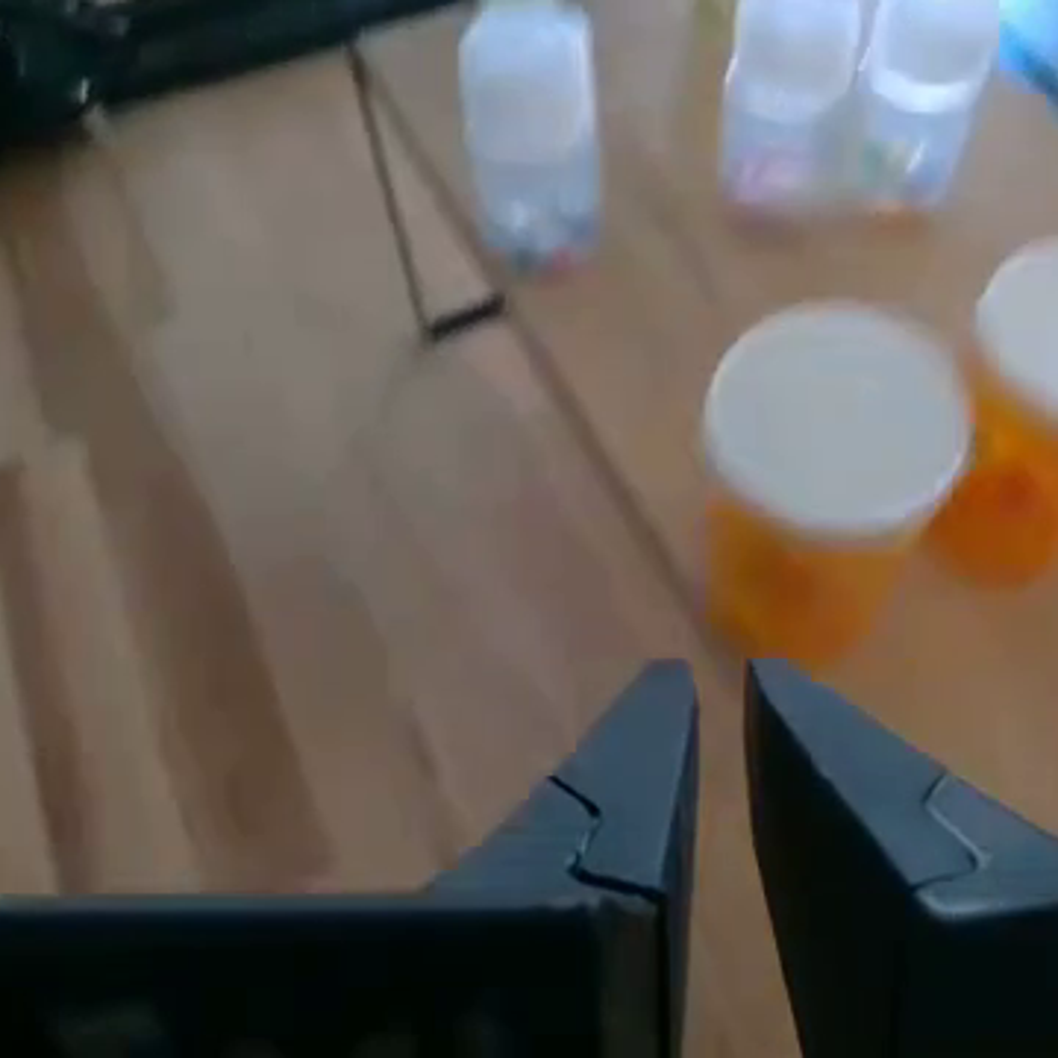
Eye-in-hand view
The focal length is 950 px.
Query: Horizontal direction for moving the bottle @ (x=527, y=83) to the white cap @ (x=836, y=415)? (left/right)
Result: right
Query: I need to know whether the white cap @ (x=836, y=415) is too wide for fingers that open to 4 inches. Is it?
Result: no
Query: To bring the bottle over to the white cap @ (x=836, y=415), does the robot need to move it down or up in the image?
Result: down
